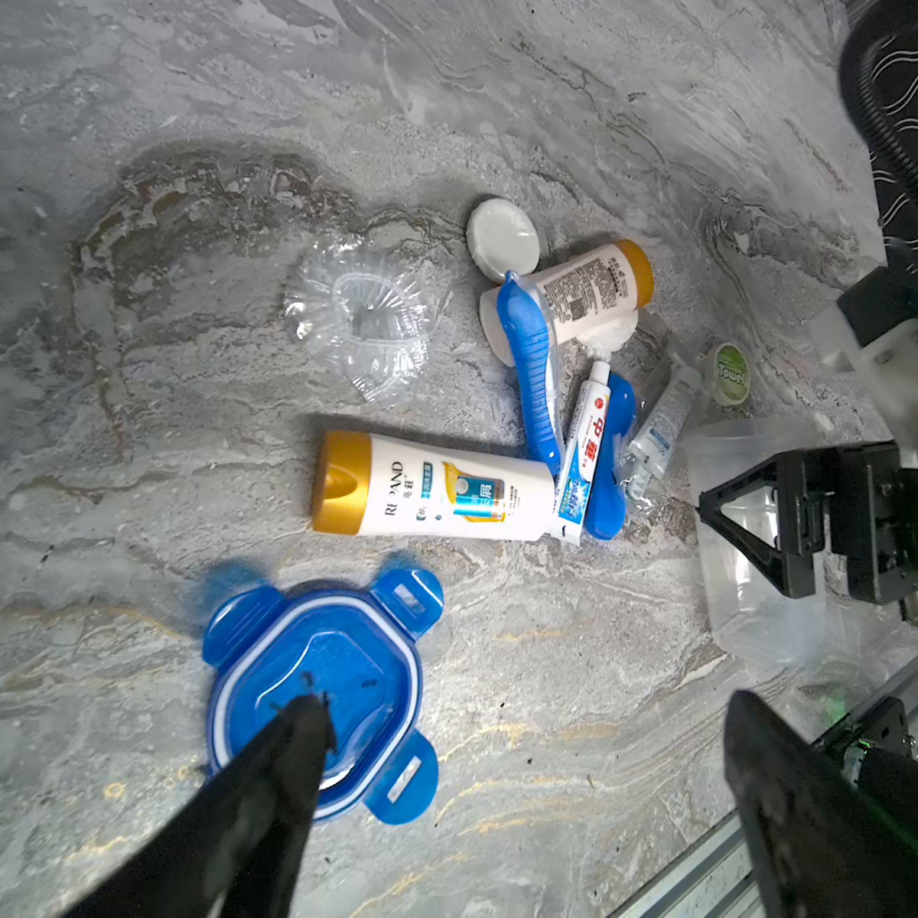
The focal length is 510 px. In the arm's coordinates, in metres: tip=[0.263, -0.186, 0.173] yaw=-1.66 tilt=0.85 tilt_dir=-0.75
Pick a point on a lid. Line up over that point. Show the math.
Lid: at (327, 642)
Spot straight below the gripper: (322, 613)
Gap right in the picture ≈ 0.004 m
Gap up in the picture ≈ -0.012 m
Picture right, in the arm's axes = (cos(yaw), sin(yaw)) = (cos(-1.66), sin(-1.66)) = (-0.089, -0.996)
Picture up, in the arm's axes = (-sin(yaw), cos(yaw)) = (0.996, -0.089)
Move = gap right × picture right + gap up × picture up = 0.004 × (-0.089, -0.996) + (-0.012) × (0.996, -0.089) = (-0.012, -0.003) m
Goal = tip + move = (0.263, -0.186) + (-0.012, -0.003) = (0.251, -0.189) m
Length of the move = √((-0.012)² + (-0.003)²) = 0.012 m
Lined up before the move (within 0.02 m)? 0.012 < 0.02, so yes
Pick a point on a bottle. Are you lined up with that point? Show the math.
Bottle: at (393, 486)
Spot straight below the gripper: (322, 613)
Gap right in the picture ≈ 0.024 m
Gap up in the picture ≈ 0.051 m
Picture right, in the arm's axes = (cos(yaw), sin(yaw)) = (cos(-1.66), sin(-1.66)) = (-0.089, -0.996)
Picture up, in the arm's axes = (-sin(yaw), cos(yaw)) = (0.996, -0.089)
Move = gap right × picture right + gap up × picture up = 0.024 × (-0.089, -0.996) + 0.051 × (0.996, -0.089) = (0.049, -0.028) m
Goal = tip + move = (0.263, -0.186) + (0.049, -0.028) = (0.312, -0.214) m
Length of the move = √(0.049² + (-0.028)²) = 0.056 m
Lined up (within 0.02 m)? 0.056 ≥ 0.02, so no
